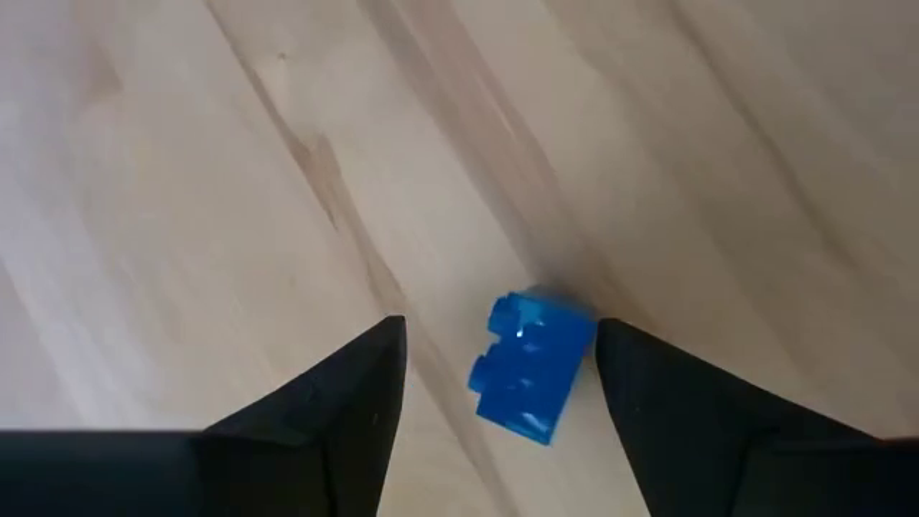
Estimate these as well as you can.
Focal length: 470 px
Query: Give your best guess for how wide the small blue block is.
Result: 0.9 inches
Query: What's the distance to the small blue block from the camera position?
Result: 4.6 inches
